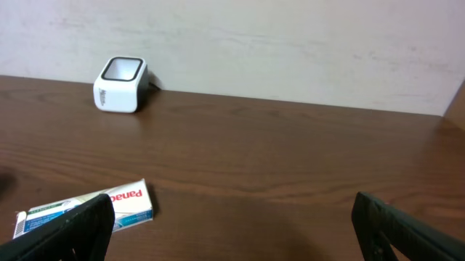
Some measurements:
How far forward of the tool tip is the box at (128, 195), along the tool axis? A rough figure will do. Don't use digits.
One hundred forty millimetres.
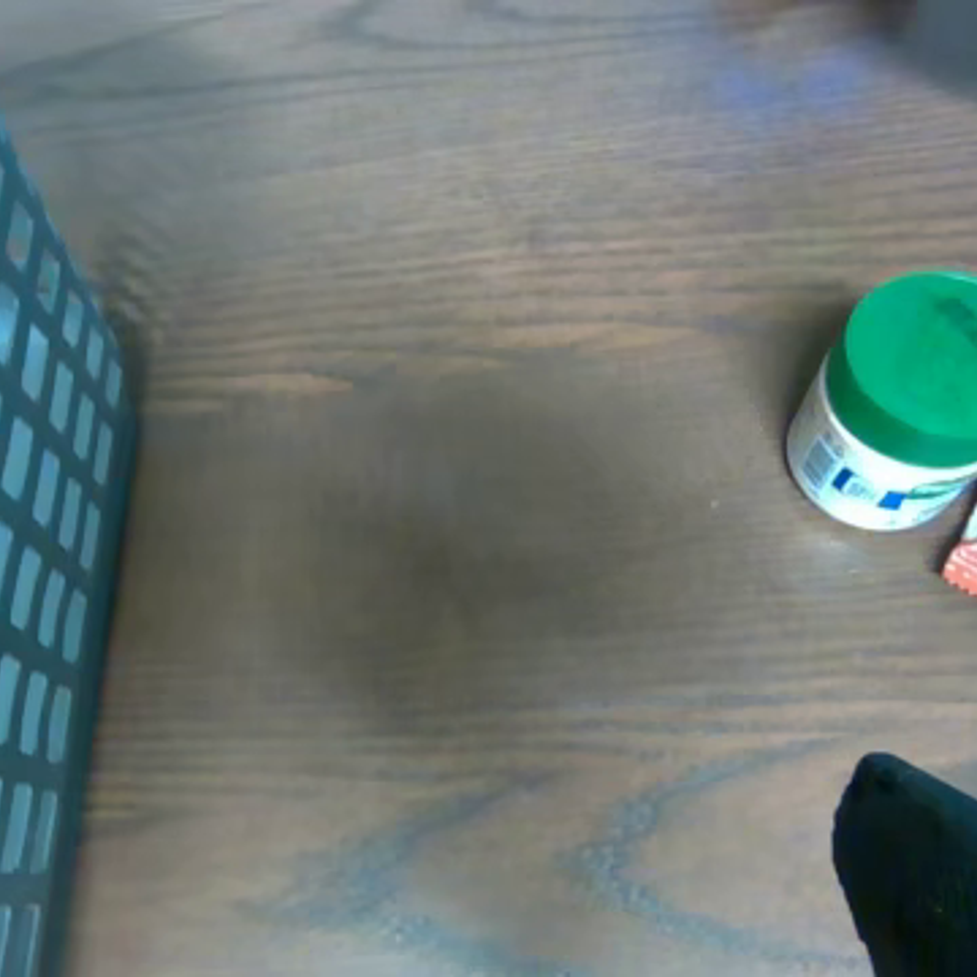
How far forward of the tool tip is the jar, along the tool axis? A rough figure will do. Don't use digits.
Two hundred four millimetres.
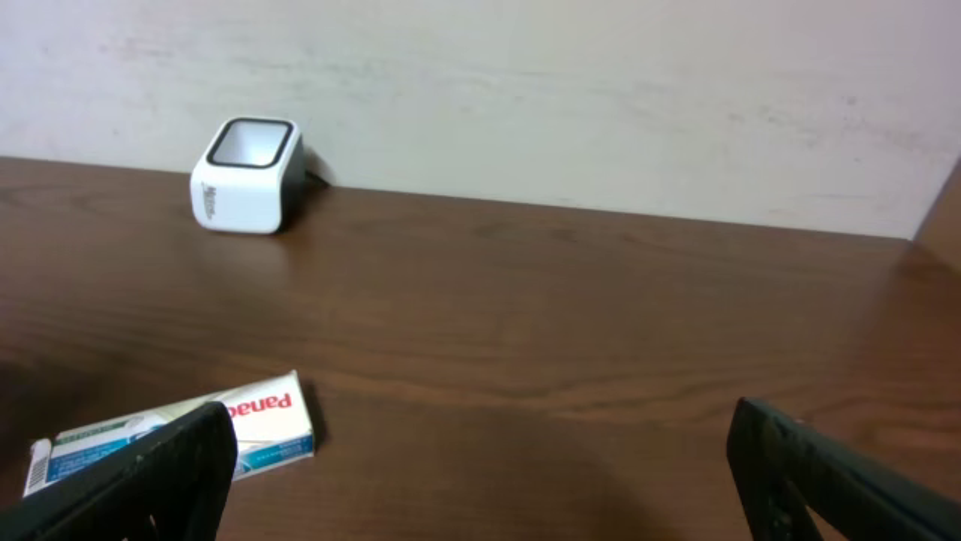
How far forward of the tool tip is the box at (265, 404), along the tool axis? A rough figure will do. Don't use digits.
One hundred forty millimetres.
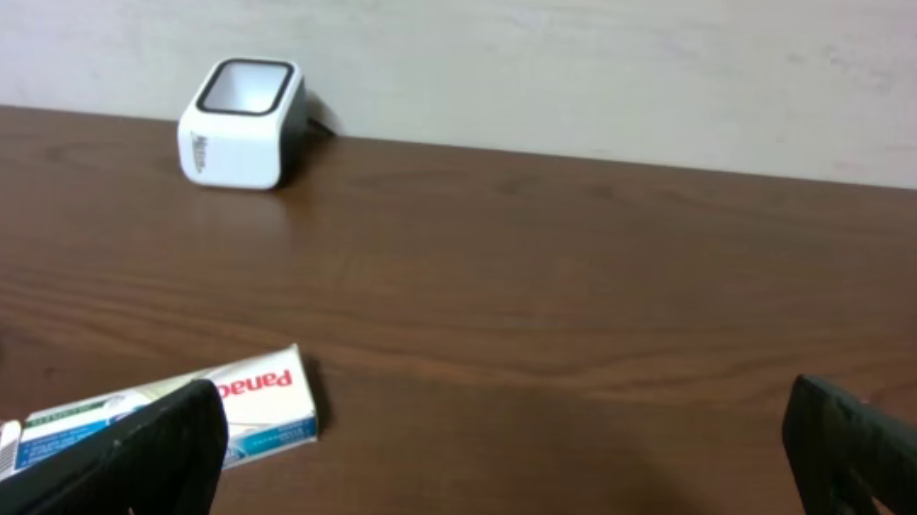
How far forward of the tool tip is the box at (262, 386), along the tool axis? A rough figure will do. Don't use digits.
One hundred thirty-eight millimetres.
